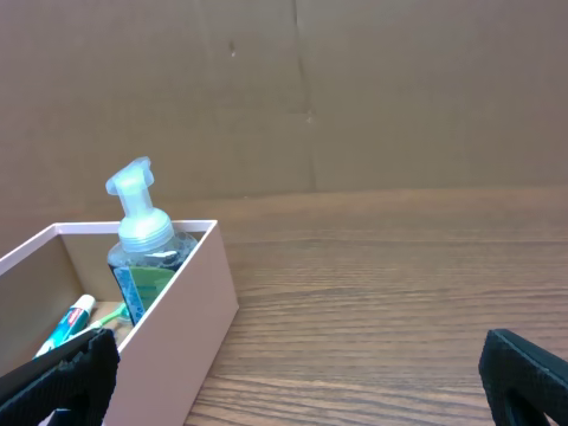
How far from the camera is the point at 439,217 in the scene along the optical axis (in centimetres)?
51.5

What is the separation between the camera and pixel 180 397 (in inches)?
11.39

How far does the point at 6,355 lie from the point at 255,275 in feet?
0.812

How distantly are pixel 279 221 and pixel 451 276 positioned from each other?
0.833 ft

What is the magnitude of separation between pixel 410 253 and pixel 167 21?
1.542 feet

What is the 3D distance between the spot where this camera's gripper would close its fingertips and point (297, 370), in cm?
24.7

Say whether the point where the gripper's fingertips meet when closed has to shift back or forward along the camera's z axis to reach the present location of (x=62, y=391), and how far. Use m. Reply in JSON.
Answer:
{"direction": "back", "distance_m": 0.018}

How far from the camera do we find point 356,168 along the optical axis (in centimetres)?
61.0

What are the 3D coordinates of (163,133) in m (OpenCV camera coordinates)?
(-0.200, -0.133, 0.644)

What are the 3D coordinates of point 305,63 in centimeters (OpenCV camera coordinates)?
(3.2, -21.6, 55.2)

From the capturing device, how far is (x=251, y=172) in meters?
0.648

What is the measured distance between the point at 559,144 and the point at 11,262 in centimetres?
68.1

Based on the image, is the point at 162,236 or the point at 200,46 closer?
the point at 162,236

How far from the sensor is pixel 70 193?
2.425ft

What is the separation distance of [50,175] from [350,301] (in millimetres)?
630

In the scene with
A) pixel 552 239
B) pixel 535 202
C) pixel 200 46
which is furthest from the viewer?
pixel 200 46

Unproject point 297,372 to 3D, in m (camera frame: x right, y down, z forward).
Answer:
(0.012, 0.133, 0.320)

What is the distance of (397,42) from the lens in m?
0.515

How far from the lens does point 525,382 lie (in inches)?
2.91

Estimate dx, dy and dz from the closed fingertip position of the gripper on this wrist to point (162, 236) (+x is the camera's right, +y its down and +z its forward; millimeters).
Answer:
(-101, -15, 222)

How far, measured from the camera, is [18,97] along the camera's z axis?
0.663m

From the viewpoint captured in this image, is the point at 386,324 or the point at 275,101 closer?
the point at 386,324

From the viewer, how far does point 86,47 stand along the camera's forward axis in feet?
1.969

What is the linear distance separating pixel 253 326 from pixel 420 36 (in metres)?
0.427

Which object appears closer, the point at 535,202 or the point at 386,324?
the point at 386,324

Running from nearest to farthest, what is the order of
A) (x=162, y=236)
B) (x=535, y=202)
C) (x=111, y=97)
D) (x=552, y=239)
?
(x=162, y=236) → (x=552, y=239) → (x=535, y=202) → (x=111, y=97)

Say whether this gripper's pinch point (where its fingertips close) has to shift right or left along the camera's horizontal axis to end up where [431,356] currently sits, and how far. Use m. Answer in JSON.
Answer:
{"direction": "right", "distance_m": 0.120}
